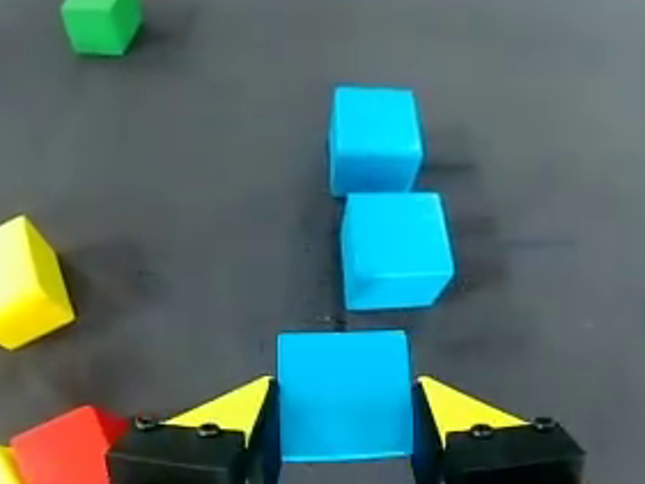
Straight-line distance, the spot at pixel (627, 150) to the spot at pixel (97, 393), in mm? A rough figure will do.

246

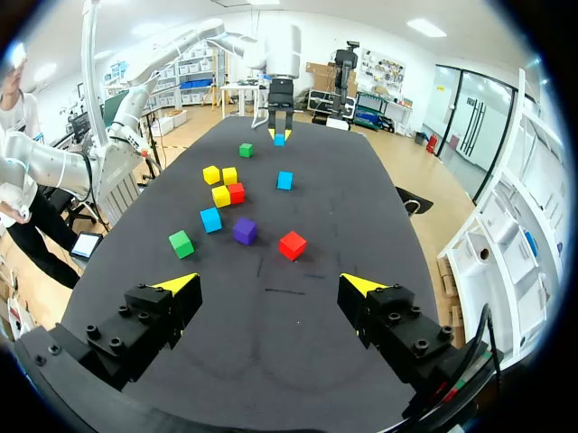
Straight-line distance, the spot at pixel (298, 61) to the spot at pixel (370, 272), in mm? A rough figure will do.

552

